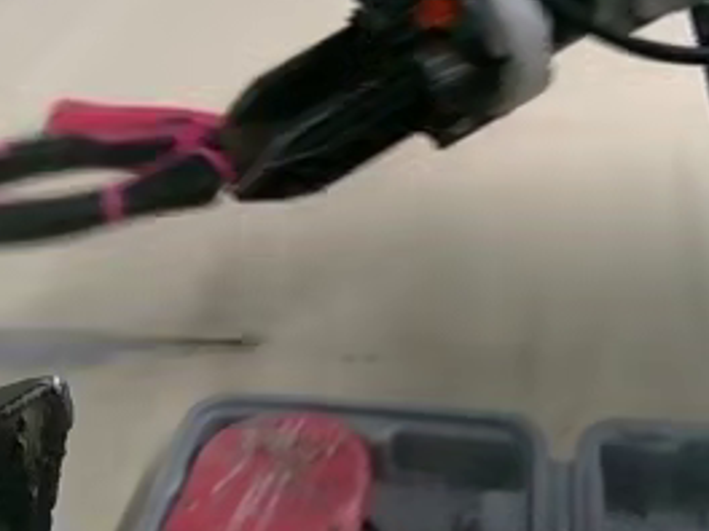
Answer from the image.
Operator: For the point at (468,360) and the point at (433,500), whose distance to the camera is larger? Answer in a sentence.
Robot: Of the point at (468,360) and the point at (433,500), the one with the larger depth is the point at (468,360).
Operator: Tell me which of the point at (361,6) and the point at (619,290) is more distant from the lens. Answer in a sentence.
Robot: Checking the point at (361,6) against the point at (619,290), the farther from the camera turns out to be the point at (619,290).
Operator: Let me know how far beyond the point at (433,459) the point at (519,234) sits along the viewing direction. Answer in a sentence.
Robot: Measured from the camera, the point at (519,234) sits behind the point at (433,459) by 125 mm.
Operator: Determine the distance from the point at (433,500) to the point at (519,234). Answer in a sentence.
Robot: The point at (519,234) lies at a distance from the point at (433,500) of about 169 mm.
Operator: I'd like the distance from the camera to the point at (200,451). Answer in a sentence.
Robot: The image puts the point at (200,451) at a depth of 341 mm.
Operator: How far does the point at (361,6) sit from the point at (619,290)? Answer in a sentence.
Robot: The 3D distance between the point at (619,290) and the point at (361,6) comes to 157 mm.
